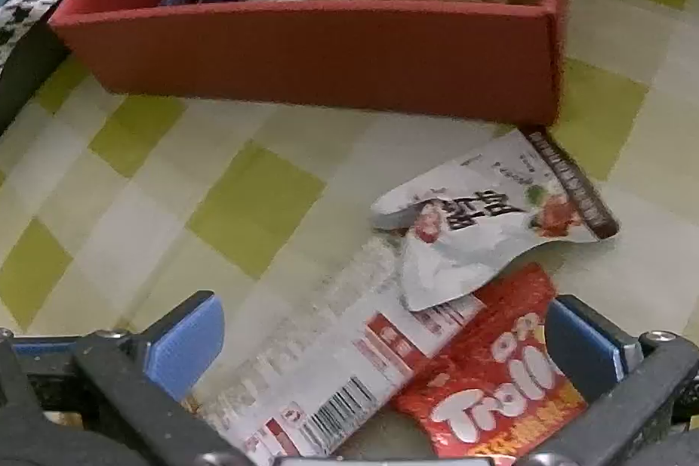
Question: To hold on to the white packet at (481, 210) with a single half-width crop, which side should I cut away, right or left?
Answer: left

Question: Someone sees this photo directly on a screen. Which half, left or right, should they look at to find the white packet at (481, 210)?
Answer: right

